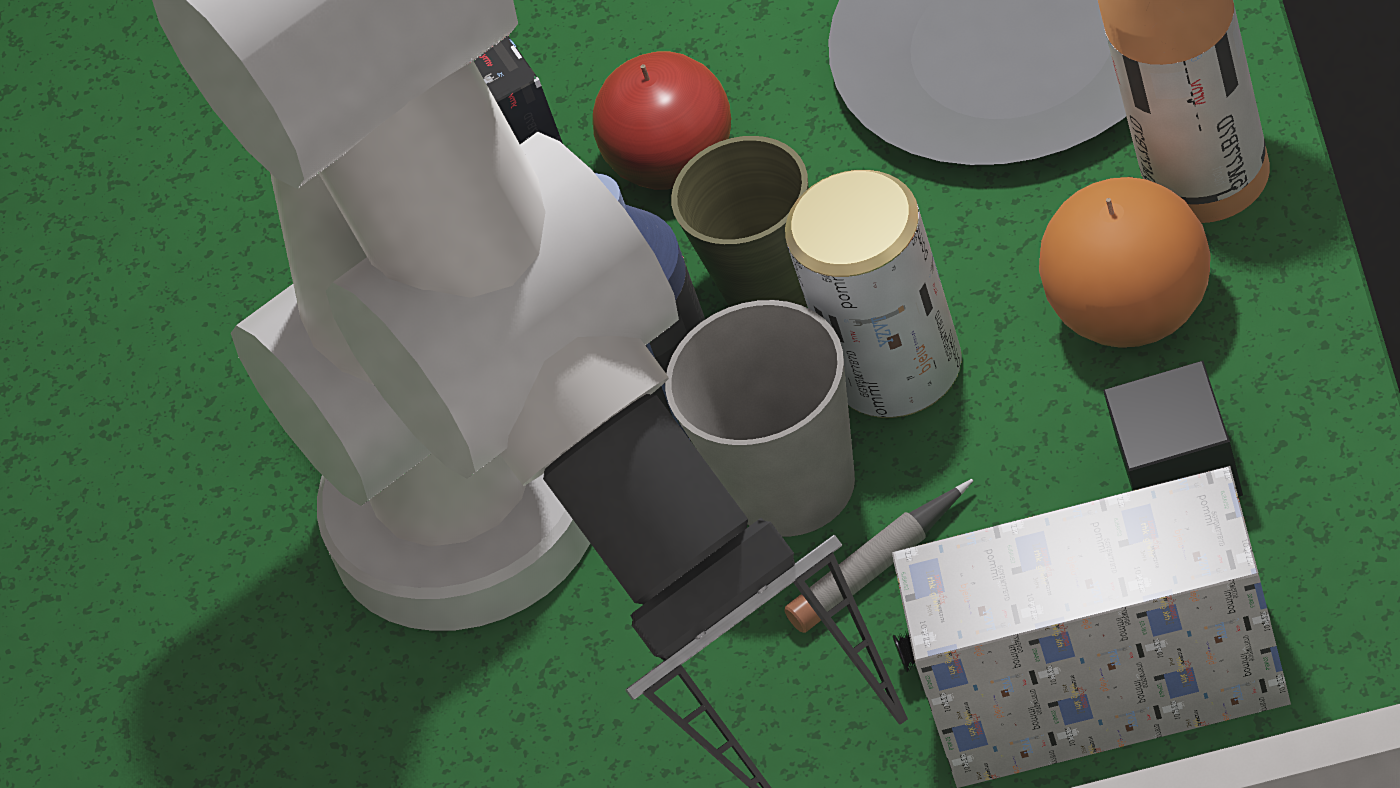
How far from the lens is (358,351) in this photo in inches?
101.23

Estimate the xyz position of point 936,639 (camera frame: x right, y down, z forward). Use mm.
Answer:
(109, 113, 2636)

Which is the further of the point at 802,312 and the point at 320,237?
the point at 802,312

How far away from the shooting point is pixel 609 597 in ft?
9.278

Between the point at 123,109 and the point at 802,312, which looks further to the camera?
the point at 123,109

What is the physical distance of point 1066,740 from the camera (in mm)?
2695

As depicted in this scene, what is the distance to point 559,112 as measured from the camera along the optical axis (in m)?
3.032

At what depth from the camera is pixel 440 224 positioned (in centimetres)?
247.3

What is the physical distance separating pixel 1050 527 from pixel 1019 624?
0.055m

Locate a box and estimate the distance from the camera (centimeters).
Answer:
[1091,627], 263.1 centimeters

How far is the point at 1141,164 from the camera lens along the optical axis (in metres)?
2.883

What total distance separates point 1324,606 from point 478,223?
1.633 ft

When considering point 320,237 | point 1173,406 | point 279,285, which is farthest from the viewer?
point 279,285

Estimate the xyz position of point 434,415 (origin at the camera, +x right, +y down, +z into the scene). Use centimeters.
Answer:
(-11.7, 0.9, 252.3)

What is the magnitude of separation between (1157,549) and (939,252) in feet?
1.063

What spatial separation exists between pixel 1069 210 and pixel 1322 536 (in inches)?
8.16

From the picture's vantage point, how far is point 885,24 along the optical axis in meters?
3.006

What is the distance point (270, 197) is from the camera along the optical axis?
9.976 ft
